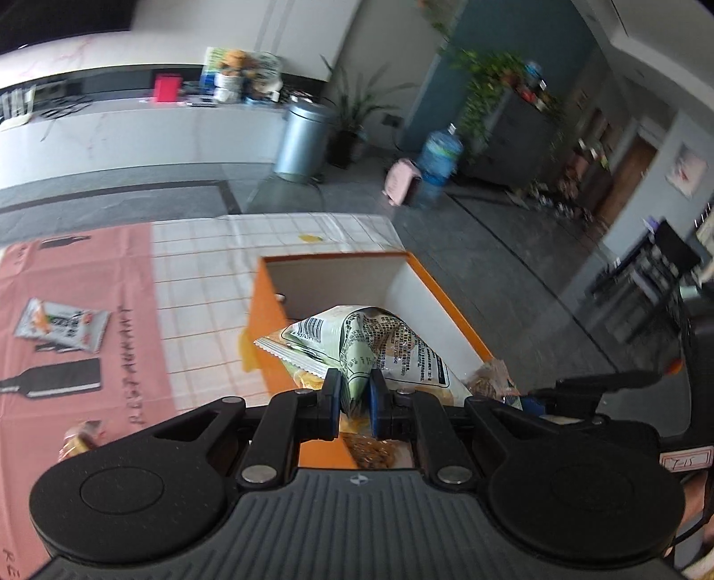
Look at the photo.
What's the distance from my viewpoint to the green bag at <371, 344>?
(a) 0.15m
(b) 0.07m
(a) 0.15m
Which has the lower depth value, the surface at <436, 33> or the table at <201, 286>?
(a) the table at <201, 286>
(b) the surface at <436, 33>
(a) the table at <201, 286>
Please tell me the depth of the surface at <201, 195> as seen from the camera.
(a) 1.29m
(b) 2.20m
(a) 1.29m
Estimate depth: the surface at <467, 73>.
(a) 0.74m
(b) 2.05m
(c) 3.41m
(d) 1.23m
(b) 2.05m
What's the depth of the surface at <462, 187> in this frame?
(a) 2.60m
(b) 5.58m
(a) 2.60m
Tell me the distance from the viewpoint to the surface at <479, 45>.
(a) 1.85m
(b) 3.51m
(a) 1.85m
